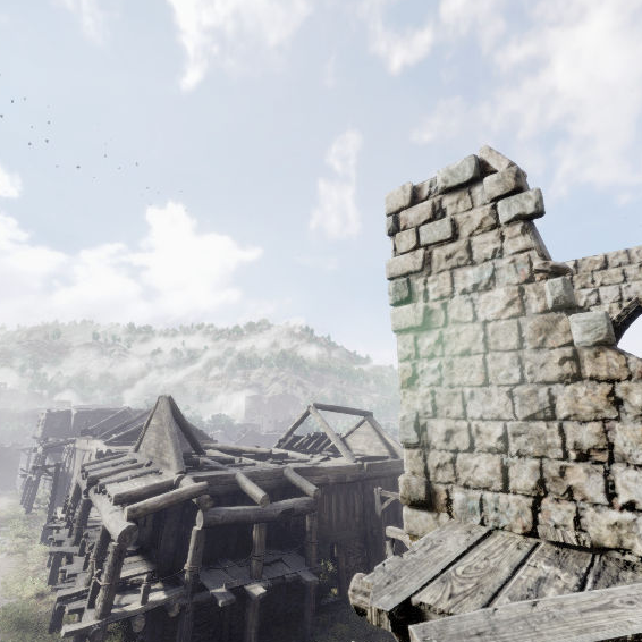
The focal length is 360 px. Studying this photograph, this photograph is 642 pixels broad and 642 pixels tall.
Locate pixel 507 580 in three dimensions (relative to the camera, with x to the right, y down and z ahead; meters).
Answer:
(1.60, 2.22, 3.17)

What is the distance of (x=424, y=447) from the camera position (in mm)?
5073

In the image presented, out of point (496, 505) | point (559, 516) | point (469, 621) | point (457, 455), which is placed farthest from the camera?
point (457, 455)

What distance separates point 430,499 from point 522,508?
1.10m

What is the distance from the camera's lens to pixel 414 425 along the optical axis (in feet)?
17.0

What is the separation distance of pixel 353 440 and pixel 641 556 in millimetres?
24048

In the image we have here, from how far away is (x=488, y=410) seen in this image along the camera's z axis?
15.1ft

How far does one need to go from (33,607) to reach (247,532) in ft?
34.3

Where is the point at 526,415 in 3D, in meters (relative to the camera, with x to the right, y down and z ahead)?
(2.43, 1.11, 4.33)

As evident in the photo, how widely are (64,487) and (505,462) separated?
38.6 m

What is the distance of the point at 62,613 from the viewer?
14576 millimetres

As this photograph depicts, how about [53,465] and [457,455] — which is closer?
[457,455]

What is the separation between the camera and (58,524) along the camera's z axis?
58.7ft

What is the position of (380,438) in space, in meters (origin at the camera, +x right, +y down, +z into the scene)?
(4.01, 7.89, 24.66)

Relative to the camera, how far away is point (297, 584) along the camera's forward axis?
51.5 feet

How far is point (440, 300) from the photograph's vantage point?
5.28 meters

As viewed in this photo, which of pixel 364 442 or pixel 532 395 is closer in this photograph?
pixel 532 395

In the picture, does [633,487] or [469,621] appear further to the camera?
[633,487]

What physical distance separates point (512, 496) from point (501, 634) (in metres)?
2.27

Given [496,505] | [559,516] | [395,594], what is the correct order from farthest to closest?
1. [496,505]
2. [559,516]
3. [395,594]

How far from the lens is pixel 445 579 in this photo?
319 centimetres

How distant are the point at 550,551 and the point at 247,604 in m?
12.2

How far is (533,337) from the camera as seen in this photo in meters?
4.41
